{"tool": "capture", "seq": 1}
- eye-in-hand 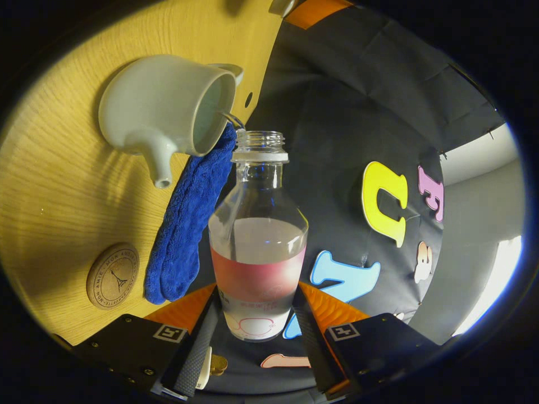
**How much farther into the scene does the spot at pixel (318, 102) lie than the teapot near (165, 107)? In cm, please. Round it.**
approximately 62 cm

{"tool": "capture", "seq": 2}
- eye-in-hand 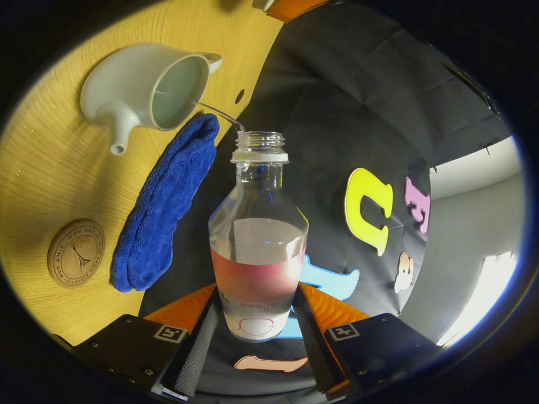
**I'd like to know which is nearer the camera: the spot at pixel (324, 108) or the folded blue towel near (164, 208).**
the folded blue towel near (164, 208)

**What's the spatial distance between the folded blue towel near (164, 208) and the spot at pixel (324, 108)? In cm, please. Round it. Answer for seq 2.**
approximately 78 cm

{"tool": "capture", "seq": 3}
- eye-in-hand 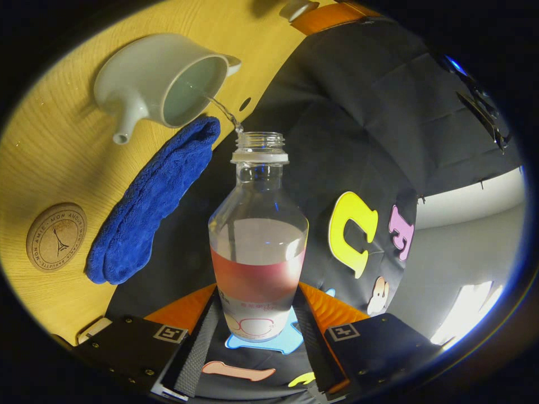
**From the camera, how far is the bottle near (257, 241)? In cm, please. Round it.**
approximately 8 cm

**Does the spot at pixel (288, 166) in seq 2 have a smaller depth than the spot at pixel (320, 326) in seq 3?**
no

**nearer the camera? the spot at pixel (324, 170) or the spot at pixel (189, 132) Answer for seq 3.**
the spot at pixel (189, 132)

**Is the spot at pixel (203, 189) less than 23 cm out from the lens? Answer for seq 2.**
no

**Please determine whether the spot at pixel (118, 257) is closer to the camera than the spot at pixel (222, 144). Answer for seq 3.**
yes

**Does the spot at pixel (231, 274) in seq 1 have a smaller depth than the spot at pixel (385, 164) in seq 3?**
yes

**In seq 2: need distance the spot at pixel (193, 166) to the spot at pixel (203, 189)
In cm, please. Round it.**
approximately 19 cm

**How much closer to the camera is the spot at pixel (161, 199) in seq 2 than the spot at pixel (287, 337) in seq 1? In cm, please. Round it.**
15 cm

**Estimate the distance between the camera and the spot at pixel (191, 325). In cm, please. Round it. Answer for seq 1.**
approximately 7 cm

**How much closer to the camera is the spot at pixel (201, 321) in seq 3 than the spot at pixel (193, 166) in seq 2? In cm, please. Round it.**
24 cm

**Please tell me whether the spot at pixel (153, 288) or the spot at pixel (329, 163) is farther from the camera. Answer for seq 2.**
the spot at pixel (329, 163)

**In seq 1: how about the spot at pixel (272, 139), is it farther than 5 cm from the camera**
yes

